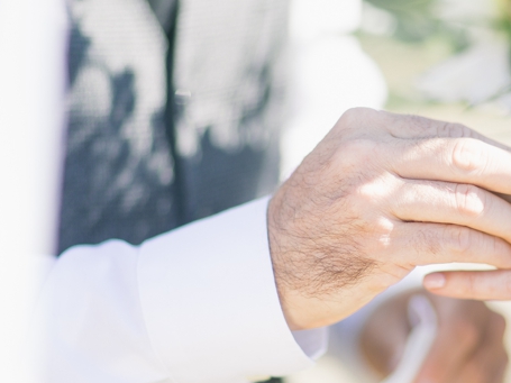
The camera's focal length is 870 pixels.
* **the shirt cuff width, estimated:** 6.4 cm
* **camera range to the shirt cuff:** 40.5 cm
